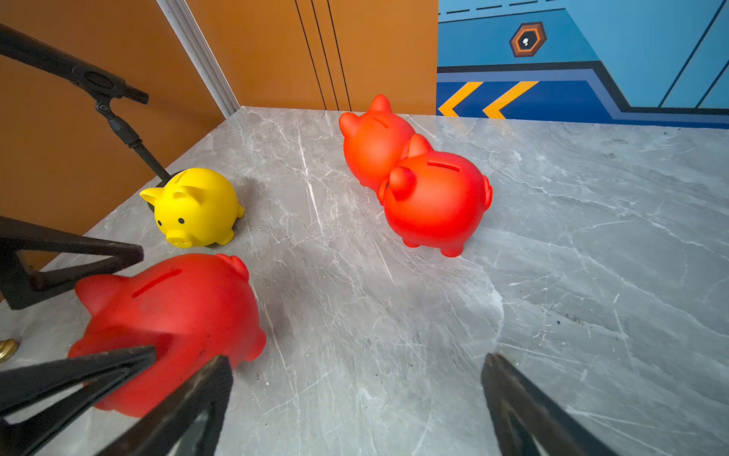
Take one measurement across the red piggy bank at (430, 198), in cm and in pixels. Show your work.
Actual size ≈ 10.5 cm
Edges: (389, 173), (477, 227)
Apparent size = √((477 − 389)² + (227 − 173)²) = 103 px
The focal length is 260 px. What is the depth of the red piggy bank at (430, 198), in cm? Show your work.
Distance from the camera = focal length × actual size ÷ apparent size = 260 × 10.5 ÷ 103 = 26.5 cm
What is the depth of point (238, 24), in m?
0.592
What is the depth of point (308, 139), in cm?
55.8
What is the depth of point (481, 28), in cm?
40.6
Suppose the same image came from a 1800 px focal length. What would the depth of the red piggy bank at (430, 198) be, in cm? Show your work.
Distance from the camera = focal length × actual size ÷ apparent size = 1800 × 10.5 ÷ 103 = 183.5 cm
